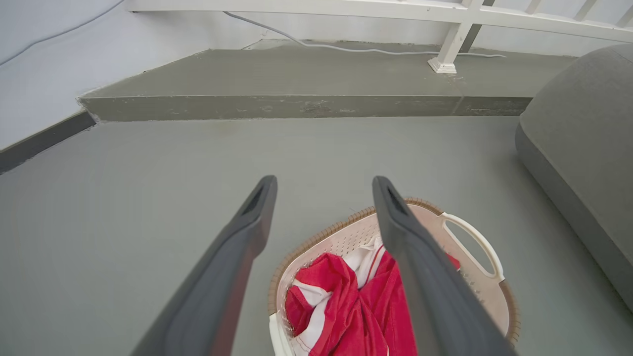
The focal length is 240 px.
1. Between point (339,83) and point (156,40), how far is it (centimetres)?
51.0 cm
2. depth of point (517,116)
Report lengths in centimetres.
77.3 cm
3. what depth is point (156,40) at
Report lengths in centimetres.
63.6 cm
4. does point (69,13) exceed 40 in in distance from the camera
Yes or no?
no
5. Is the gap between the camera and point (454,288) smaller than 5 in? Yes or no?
yes
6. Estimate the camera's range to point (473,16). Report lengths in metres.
0.645 m
